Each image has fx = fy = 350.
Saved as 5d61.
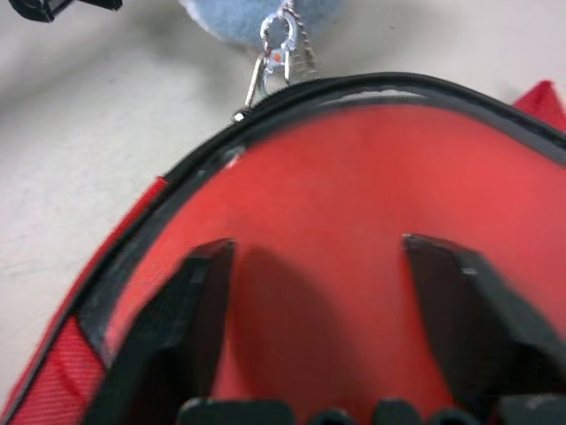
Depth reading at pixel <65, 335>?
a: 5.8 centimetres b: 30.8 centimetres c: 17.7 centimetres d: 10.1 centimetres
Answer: d: 10.1 centimetres
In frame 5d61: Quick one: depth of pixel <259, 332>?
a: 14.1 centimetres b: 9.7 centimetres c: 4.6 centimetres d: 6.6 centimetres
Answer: b: 9.7 centimetres
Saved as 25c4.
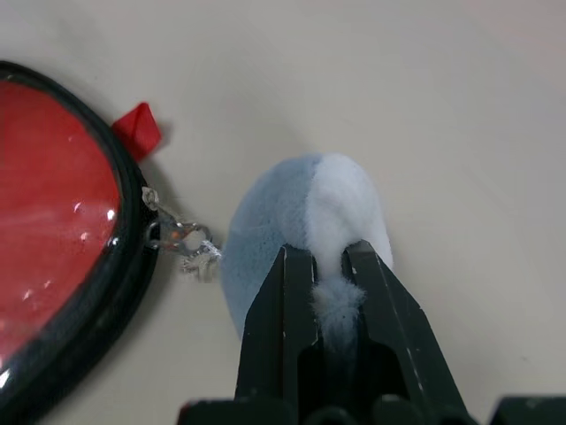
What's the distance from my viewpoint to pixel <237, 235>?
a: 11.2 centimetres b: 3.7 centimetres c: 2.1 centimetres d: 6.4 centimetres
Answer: a: 11.2 centimetres
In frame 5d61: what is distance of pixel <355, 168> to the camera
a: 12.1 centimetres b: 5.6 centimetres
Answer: a: 12.1 centimetres
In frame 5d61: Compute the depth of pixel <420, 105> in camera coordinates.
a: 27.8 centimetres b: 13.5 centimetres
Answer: b: 13.5 centimetres
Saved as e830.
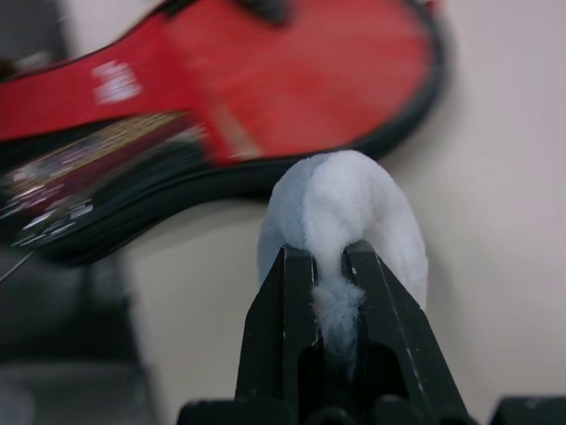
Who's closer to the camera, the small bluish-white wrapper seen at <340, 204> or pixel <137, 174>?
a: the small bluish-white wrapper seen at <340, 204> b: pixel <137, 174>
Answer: a: the small bluish-white wrapper seen at <340, 204>
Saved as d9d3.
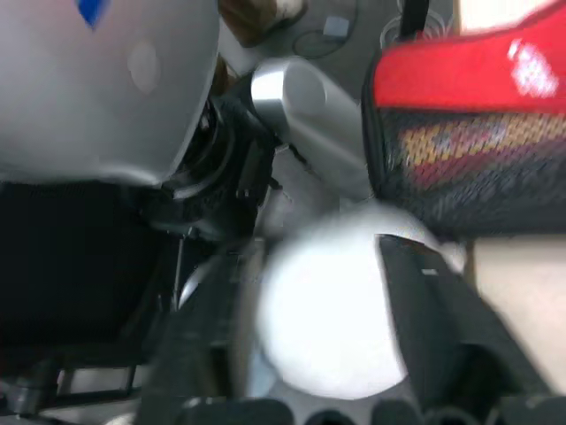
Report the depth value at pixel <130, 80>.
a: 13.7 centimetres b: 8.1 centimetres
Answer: a: 13.7 centimetres
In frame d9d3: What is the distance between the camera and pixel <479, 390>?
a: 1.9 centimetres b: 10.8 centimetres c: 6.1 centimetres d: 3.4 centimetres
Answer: c: 6.1 centimetres
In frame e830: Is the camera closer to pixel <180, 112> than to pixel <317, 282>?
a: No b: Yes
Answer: a: No
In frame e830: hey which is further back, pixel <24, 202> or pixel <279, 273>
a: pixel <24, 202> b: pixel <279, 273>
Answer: a: pixel <24, 202>
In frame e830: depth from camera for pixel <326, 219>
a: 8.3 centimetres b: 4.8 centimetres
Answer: a: 8.3 centimetres
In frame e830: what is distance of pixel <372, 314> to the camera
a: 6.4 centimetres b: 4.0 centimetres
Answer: a: 6.4 centimetres
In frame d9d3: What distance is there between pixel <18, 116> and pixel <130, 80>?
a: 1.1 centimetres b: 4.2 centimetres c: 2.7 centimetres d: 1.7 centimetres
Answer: b: 4.2 centimetres
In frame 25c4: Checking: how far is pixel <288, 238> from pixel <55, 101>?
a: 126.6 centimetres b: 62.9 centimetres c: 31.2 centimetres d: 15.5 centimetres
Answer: d: 15.5 centimetres
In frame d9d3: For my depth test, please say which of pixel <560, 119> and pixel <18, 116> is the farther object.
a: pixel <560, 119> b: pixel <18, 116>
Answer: a: pixel <560, 119>
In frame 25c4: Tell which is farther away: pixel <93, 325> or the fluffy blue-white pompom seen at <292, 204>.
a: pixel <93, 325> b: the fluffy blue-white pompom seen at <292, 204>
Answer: a: pixel <93, 325>
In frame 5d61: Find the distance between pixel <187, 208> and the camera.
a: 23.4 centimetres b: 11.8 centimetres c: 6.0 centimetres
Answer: b: 11.8 centimetres
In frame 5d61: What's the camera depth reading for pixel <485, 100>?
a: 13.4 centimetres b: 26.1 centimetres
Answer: a: 13.4 centimetres
